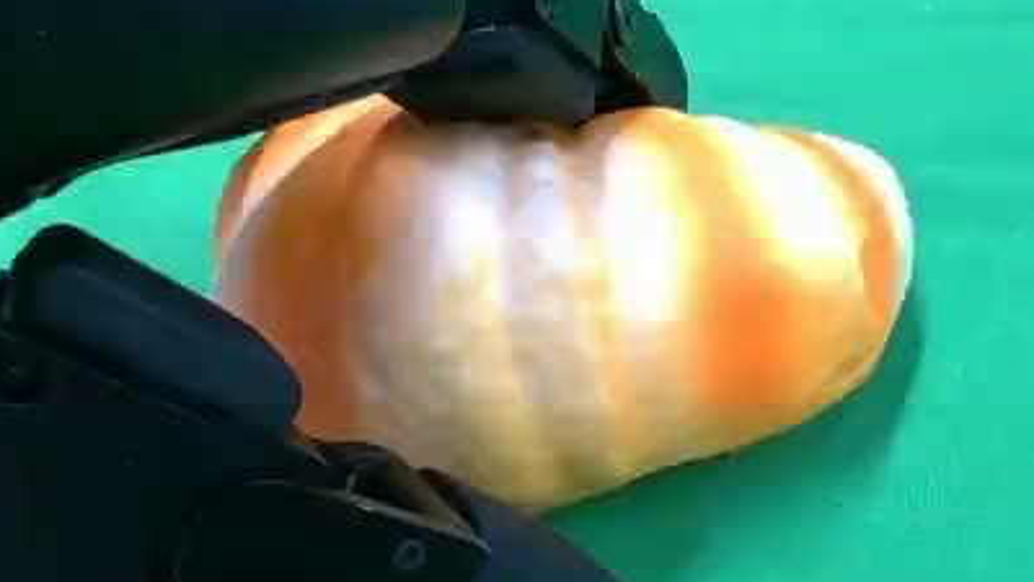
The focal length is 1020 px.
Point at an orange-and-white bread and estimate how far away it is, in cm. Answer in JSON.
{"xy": [603, 306], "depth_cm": 12.1}
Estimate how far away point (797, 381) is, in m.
0.128
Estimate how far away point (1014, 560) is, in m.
0.125
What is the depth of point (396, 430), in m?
0.126
